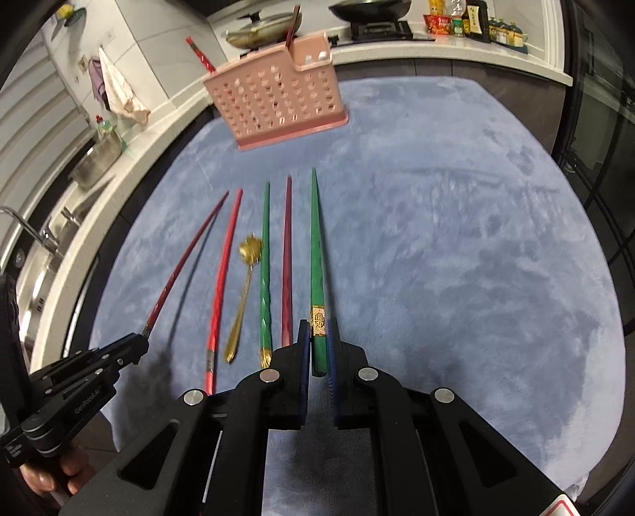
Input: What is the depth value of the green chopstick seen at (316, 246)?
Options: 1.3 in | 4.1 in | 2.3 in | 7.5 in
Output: 7.5 in
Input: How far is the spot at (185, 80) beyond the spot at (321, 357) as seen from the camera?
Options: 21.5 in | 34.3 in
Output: 21.5 in
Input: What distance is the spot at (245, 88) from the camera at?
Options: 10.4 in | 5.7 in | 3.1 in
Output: 10.4 in
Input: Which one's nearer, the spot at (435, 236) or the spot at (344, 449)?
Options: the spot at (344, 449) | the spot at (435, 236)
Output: the spot at (344, 449)
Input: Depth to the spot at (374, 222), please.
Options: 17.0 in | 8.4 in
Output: 8.4 in
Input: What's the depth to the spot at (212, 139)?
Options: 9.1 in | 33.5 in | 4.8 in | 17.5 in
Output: 17.5 in
